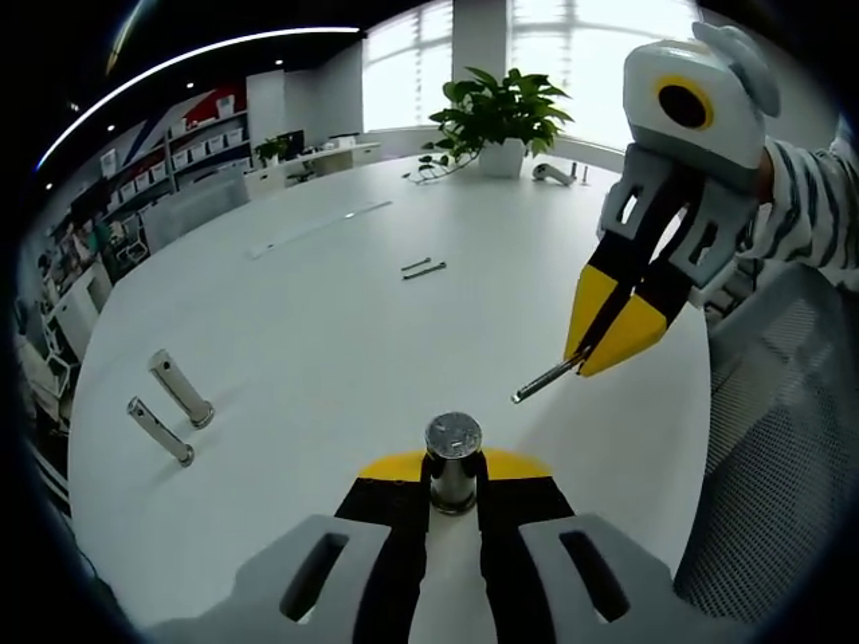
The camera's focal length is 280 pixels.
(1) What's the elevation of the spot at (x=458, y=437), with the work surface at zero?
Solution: 6.4 cm
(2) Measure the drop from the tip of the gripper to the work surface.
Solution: 3.4 cm
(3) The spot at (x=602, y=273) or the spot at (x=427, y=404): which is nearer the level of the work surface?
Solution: the spot at (x=427, y=404)
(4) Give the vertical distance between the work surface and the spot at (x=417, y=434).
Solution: 0.0 cm
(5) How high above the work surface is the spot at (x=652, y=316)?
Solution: 9.3 cm
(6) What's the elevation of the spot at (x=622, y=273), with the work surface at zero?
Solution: 9.8 cm
